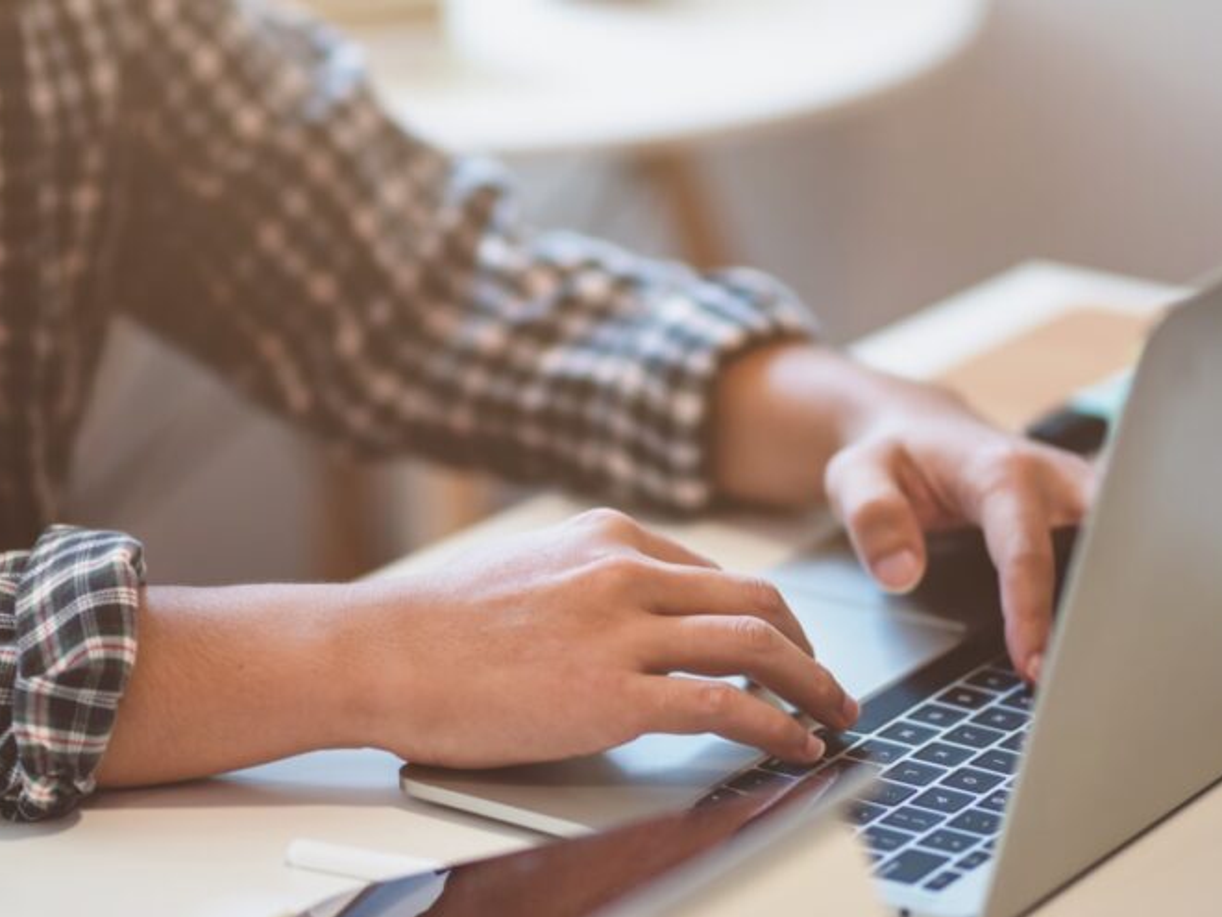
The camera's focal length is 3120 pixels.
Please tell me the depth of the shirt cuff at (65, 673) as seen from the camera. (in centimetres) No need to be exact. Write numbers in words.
one hundred eleven centimetres

